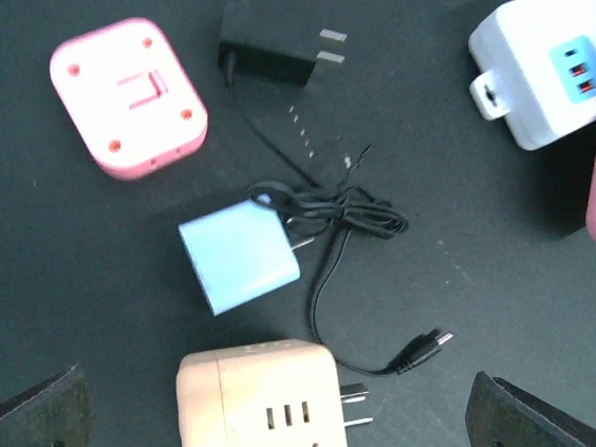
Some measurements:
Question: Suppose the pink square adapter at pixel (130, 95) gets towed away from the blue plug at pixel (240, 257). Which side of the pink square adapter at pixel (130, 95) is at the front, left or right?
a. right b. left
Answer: b

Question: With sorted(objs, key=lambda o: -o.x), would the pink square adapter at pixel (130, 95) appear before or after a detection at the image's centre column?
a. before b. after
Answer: b

